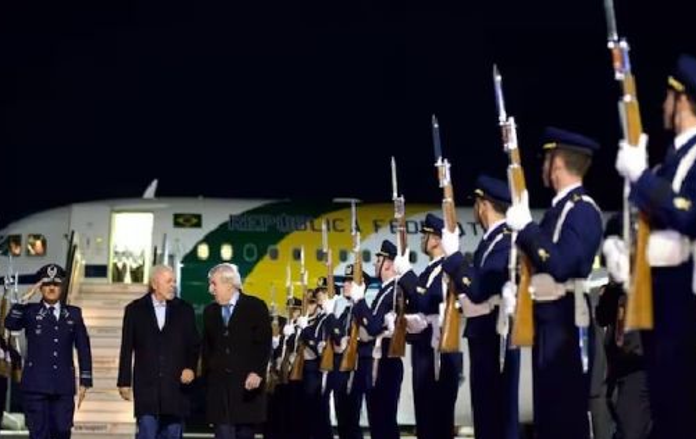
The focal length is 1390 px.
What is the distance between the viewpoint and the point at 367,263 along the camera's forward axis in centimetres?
2882

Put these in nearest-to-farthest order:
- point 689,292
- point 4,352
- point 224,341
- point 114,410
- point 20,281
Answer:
point 689,292
point 224,341
point 4,352
point 114,410
point 20,281

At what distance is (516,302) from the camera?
291 inches

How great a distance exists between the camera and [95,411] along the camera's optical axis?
1899 centimetres

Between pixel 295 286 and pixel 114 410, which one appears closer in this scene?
pixel 114 410

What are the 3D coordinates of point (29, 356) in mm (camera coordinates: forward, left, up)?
(11916, 2735, -1177)

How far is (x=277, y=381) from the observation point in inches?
692

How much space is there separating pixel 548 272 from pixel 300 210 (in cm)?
2214

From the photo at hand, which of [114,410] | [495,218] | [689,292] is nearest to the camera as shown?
[689,292]

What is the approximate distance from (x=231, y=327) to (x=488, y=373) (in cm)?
377

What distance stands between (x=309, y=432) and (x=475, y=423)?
6653 millimetres

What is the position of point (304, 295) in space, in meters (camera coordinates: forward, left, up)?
(17.06, 0.53, -0.93)

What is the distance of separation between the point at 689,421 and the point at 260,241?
74.1 feet

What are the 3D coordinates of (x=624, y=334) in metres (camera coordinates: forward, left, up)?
(7.53, -1.48, -0.62)

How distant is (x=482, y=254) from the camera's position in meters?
8.38

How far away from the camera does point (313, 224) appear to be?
1126 inches

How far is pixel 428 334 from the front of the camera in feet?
32.8

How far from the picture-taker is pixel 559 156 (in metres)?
7.33

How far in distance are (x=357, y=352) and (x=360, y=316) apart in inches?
29.0

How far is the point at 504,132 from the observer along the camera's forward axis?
8.27m

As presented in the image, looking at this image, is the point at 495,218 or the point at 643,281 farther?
the point at 495,218

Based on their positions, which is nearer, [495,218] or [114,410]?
[495,218]

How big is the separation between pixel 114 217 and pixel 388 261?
16773 mm
